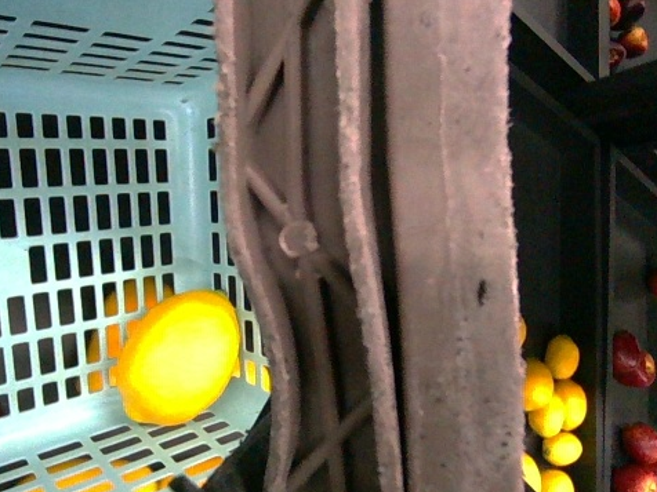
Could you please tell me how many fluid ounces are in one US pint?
16 fluid ounces

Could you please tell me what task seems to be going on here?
The gripper seems to be moving fruit into or out of a slotted basket.

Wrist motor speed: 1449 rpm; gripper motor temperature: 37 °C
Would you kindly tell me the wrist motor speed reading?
1449 rpm

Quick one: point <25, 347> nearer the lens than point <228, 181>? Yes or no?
no

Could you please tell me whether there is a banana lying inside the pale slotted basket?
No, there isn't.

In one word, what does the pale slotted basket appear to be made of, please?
Plastic

